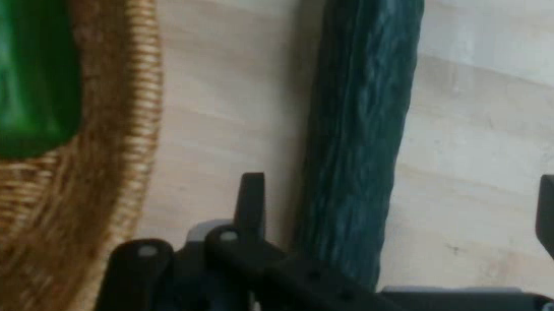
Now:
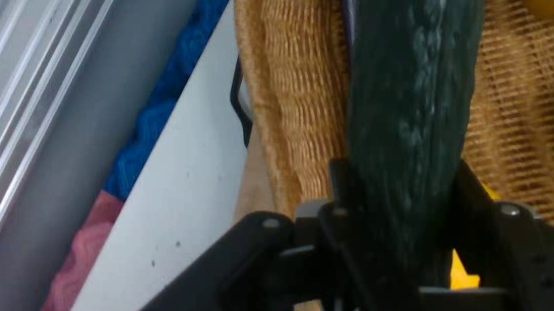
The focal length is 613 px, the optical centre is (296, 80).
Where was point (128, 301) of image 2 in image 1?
out of view
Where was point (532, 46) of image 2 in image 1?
out of view
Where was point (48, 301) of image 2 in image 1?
out of view
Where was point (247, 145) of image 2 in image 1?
out of view
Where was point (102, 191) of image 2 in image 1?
out of view
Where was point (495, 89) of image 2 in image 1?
out of view
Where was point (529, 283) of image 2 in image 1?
on the gripper
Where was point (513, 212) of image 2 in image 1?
on the gripper
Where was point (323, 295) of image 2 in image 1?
on the gripper
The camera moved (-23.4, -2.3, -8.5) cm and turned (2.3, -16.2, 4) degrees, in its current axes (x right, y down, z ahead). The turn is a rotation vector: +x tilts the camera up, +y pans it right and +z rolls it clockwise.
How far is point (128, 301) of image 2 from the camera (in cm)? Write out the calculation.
Match in image 1: out of view, so can't triangulate
Depth by eye ≈ 44.0 cm
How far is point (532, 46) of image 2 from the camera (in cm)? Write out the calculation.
Match in image 1: out of view, so can't triangulate
Depth by eye ≈ 37.5 cm
